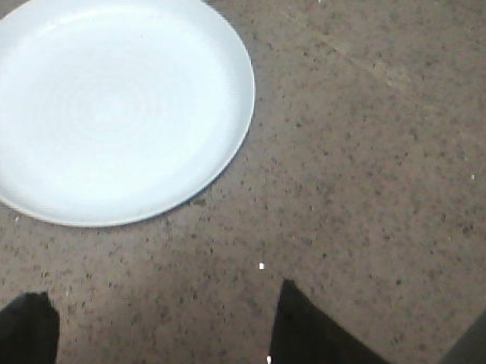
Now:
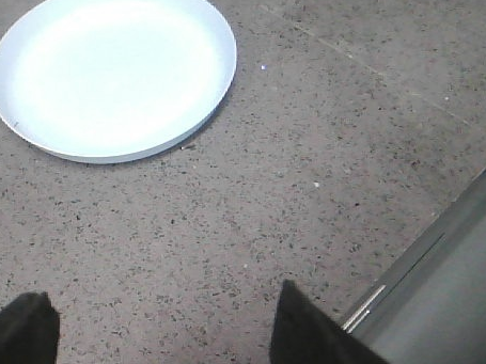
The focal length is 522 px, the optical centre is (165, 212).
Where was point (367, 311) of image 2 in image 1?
out of view
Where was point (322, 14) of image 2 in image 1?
[354, 24]
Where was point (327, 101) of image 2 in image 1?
[362, 144]
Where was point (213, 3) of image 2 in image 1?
[223, 6]
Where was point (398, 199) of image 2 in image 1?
[449, 277]
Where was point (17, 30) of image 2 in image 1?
out of view
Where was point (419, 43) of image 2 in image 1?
[470, 66]
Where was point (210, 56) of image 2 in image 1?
[222, 81]
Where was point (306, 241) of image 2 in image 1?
hidden
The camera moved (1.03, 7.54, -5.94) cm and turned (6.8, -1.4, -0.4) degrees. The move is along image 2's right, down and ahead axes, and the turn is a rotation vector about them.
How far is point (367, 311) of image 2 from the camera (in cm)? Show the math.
In image 1: out of view, so can't triangulate
Depth ≈ 29.9 cm
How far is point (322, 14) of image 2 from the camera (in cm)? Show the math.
In image 1: (354, 24)
Lens distortion: small
Corrected for the turn = (354, 24) rotated by (-6.8, 1.4, 0.4) degrees = (363, 91)
Disparity in y = 91 − 14 = 77 px
Pixels from centre = 91 − 212 = -121 px
Depth = (focal length × move down − pixels from centre × move ahead) ÷ disparity = (522 × 7.54 − (-121) × (-5.94)) ÷ 77 = (3935.88 − 718.74) ÷ 77 = 3217.14 ÷ 77 = 41.8 cm
